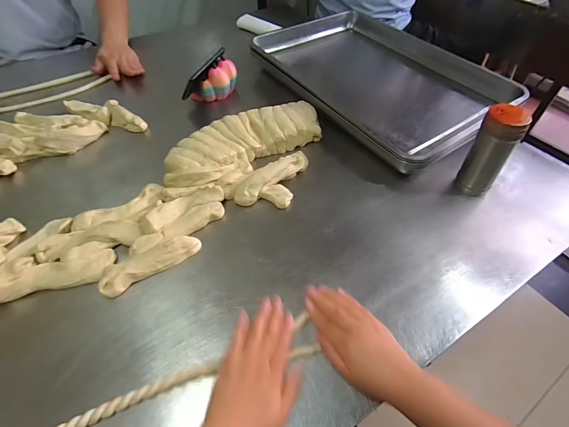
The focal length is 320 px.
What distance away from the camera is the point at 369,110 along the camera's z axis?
2.382ft

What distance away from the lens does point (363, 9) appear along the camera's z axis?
3.587 ft

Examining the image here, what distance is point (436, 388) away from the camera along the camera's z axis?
337 mm

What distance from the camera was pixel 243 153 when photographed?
62.4cm

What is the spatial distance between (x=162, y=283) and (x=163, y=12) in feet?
4.71

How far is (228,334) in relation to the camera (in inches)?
16.40

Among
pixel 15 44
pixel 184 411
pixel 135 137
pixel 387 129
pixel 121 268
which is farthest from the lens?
pixel 15 44

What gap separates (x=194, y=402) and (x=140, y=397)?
0.06 meters

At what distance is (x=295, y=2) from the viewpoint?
1719mm

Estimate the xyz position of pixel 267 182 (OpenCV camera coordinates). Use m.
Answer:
(-0.030, -0.056, 0.574)

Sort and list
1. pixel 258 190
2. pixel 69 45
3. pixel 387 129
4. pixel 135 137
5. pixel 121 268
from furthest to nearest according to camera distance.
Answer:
1. pixel 69 45
2. pixel 135 137
3. pixel 387 129
4. pixel 258 190
5. pixel 121 268

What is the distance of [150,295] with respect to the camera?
45.9 cm

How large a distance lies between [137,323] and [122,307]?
36 mm

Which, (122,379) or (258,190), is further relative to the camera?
(258,190)

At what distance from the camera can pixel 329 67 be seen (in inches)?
34.01

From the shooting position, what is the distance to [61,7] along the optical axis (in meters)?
0.98

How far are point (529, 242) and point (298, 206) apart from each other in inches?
15.74

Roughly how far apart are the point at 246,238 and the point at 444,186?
15.04 inches

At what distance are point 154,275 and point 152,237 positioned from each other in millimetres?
61

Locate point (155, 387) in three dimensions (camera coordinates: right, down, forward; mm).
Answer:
(-150, 202, 380)

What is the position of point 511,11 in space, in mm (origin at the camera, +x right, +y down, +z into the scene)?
(899, -800, 1225)

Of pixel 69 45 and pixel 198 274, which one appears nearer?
pixel 198 274

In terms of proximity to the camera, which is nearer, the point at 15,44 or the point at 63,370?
the point at 63,370
